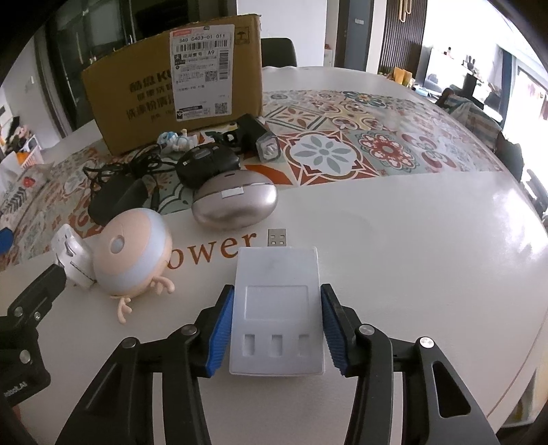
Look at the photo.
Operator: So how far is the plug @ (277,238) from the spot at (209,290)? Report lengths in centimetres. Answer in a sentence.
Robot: The spot at (209,290) lies at a distance from the plug @ (277,238) of about 5.7 cm.
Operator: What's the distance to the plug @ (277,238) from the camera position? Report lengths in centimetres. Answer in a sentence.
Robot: Seen from the camera, the plug @ (277,238) lies at a depth of 14.1 cm.
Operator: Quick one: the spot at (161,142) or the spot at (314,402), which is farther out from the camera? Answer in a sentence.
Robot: Of the spot at (314,402) and the spot at (161,142), the more remote from the camera is the spot at (161,142).
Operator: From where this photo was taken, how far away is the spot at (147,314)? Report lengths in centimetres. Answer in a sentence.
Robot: From the viewpoint of this photo, the spot at (147,314) is 11.7 cm away.
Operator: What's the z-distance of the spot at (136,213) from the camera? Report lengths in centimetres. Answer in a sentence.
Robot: The picture puts the spot at (136,213) at a depth of 12.7 cm.
